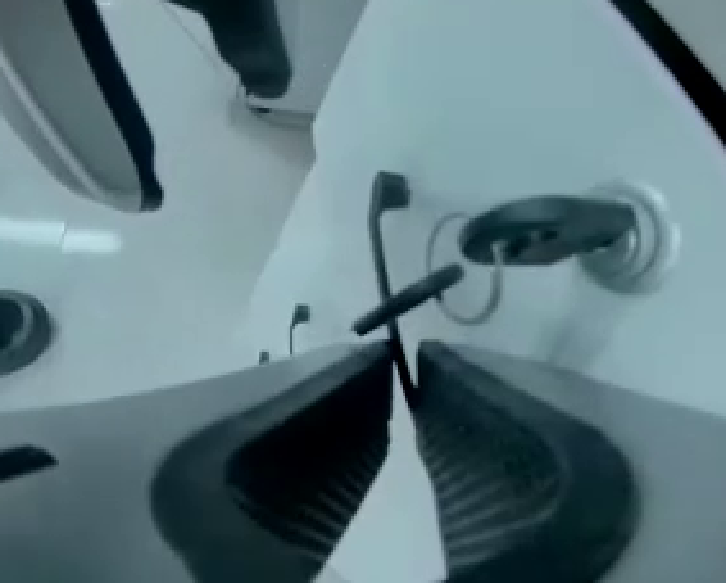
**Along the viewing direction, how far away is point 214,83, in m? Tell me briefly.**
Relative to the camera, point 214,83 sits at a depth of 0.761 m.

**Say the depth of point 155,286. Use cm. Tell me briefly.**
The camera is separated from point 155,286 by 62.4 cm.

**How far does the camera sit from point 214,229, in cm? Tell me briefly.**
The depth of point 214,229 is 68.5 cm.

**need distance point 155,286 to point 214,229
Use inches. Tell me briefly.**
The estimated distance from point 214,229 to point 155,286 is 5.6 in.

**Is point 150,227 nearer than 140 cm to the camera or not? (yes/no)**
yes

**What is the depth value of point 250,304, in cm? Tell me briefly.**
Point 250,304 has a depth from the camera of 67.4 cm.

